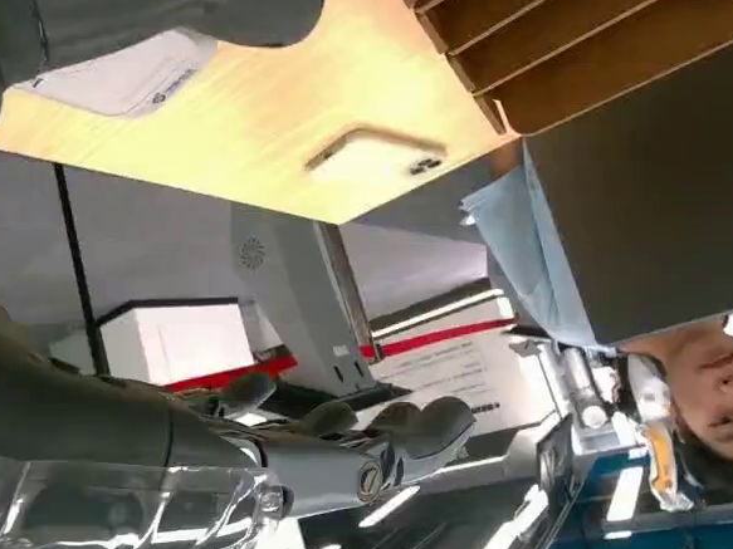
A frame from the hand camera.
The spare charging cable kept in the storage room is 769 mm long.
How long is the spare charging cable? The spare charging cable is 769 mm long.
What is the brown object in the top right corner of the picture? It is a brown holder or rack with several slots divided by thin panels.
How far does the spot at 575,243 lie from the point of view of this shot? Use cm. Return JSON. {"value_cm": 33.0}
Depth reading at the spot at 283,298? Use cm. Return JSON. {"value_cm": 149.9}
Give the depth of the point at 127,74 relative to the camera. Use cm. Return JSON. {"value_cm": 29.7}
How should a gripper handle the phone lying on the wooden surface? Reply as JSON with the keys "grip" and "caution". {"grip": "Hold it gently by its two long edges", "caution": "Avoid squeezing hard, dropping it or scratching the camera lenses"}
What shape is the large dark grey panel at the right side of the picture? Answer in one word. Rectangular
